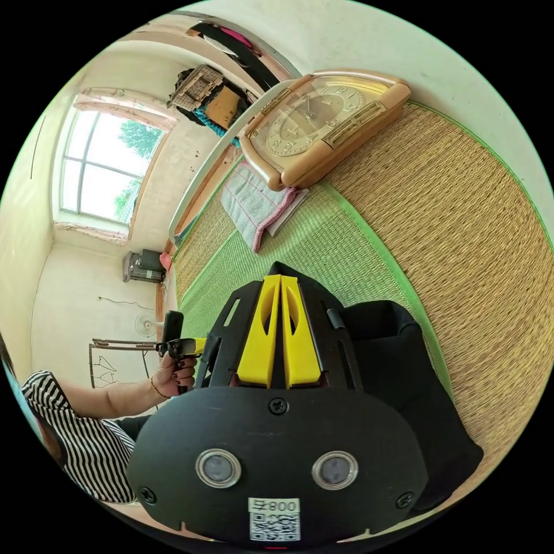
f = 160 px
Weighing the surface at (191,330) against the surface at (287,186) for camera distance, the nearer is the surface at (287,186).
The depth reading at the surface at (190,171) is 103.1 in.
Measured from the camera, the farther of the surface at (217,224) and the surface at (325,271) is the surface at (217,224).
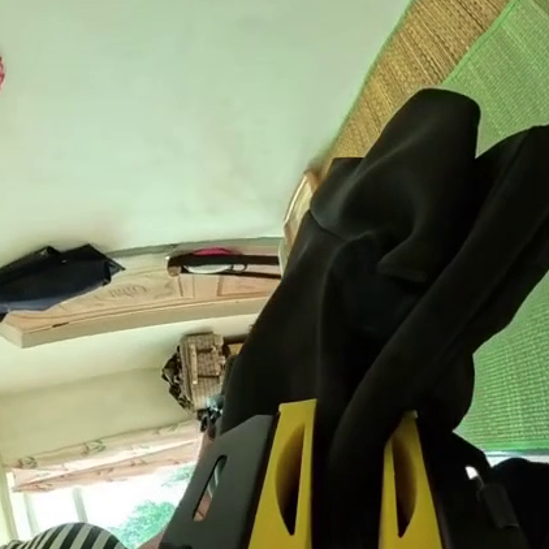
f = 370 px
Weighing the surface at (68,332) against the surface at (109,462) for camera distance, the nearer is the surface at (68,332).
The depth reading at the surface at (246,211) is 80.7 in.
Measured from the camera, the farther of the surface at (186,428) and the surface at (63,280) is the surface at (186,428).
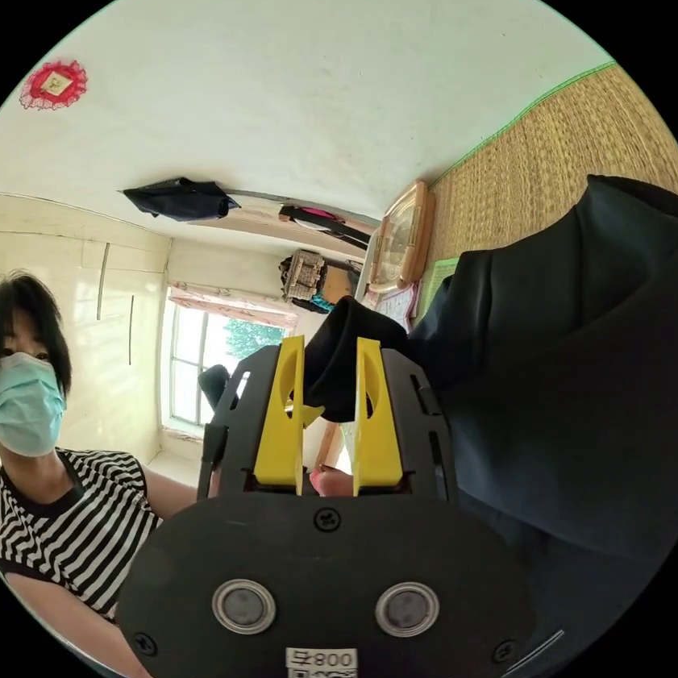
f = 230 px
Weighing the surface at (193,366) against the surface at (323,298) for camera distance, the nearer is the surface at (323,298).
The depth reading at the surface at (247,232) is 97.9 in.
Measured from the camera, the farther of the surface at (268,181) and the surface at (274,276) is the surface at (274,276).
